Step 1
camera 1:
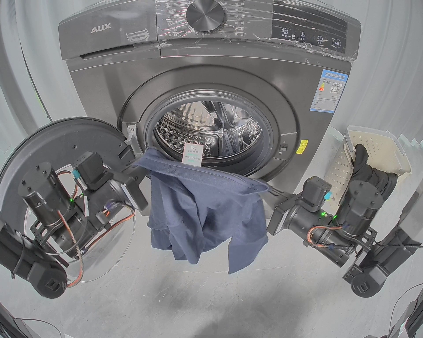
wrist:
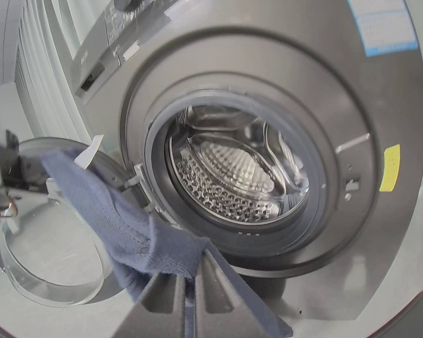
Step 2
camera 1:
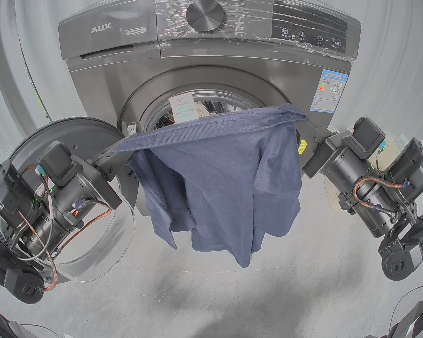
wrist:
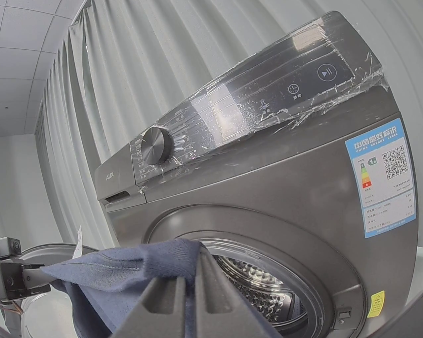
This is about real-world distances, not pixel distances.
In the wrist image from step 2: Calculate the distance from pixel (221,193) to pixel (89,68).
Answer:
73.0 in
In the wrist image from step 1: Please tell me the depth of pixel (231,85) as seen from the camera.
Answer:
7.8 in
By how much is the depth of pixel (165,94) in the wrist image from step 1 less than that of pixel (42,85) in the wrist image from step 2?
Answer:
61.9 in
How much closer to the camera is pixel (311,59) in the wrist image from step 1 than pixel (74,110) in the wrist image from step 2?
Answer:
42.4 in
